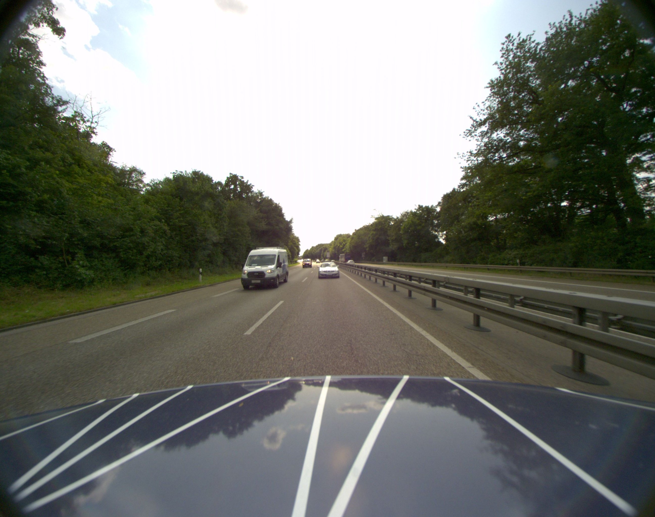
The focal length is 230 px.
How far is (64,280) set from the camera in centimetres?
1081

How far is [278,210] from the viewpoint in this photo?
4852cm

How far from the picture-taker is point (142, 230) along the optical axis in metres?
14.8

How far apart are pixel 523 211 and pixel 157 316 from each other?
28.9 m

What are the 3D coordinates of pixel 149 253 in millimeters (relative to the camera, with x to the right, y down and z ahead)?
(-11634, -512, 14960)

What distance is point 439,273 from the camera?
1078 inches

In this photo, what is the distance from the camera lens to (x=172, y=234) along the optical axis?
1769 cm

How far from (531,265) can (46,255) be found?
3385 centimetres

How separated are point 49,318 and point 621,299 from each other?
2074 centimetres

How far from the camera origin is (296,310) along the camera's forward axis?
7.80 m

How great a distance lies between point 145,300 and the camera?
10.7 m

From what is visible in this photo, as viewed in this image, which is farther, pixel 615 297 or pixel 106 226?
pixel 106 226

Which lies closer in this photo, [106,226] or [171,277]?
[106,226]

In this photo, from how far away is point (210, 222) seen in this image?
24.4 metres

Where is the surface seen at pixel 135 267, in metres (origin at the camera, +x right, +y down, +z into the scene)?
(-11.76, 0.37, 14.01)

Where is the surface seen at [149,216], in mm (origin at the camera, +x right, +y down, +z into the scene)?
(-12206, -3044, 15641)

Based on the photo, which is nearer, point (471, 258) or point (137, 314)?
point (137, 314)

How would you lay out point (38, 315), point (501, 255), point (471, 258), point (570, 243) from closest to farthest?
point (38, 315), point (570, 243), point (501, 255), point (471, 258)

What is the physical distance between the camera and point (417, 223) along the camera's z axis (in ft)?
147

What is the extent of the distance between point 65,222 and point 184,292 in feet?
24.5

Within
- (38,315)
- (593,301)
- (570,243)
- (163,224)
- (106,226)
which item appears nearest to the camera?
(38,315)

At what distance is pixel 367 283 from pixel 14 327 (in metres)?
14.6

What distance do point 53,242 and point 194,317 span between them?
9.65 m
